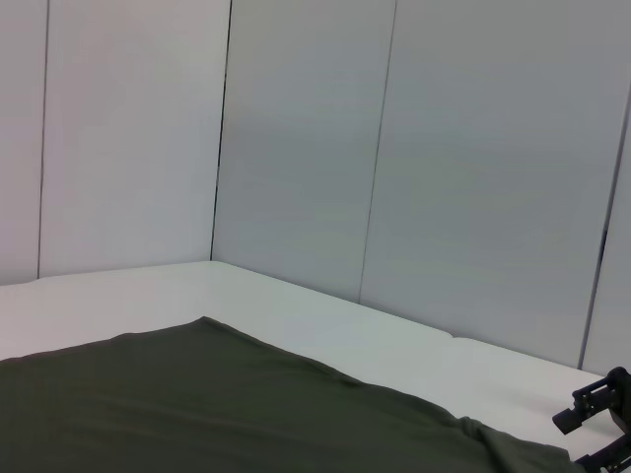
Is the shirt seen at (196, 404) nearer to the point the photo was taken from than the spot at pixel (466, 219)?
yes
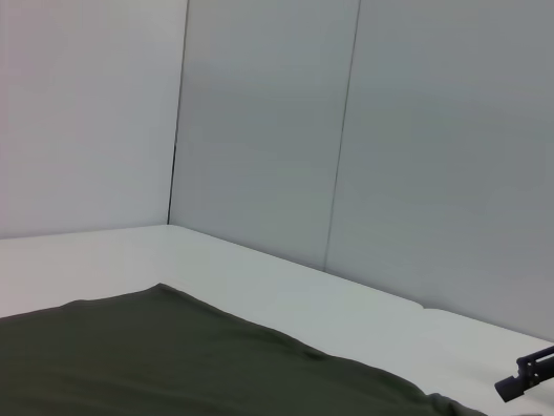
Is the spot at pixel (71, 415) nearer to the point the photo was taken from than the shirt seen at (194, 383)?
yes
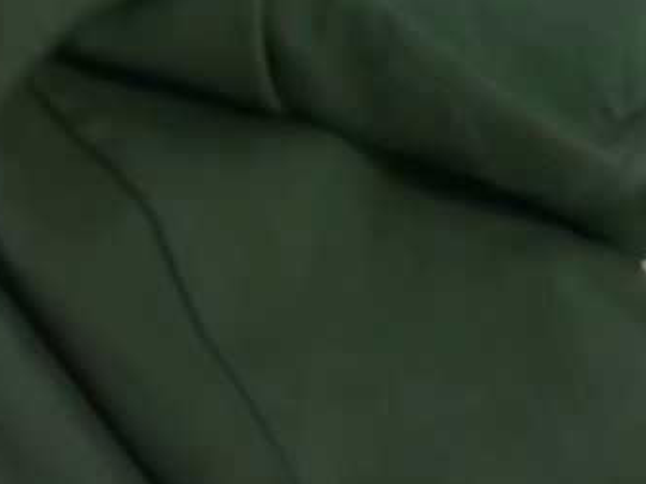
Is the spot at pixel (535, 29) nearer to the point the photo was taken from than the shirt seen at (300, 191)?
no
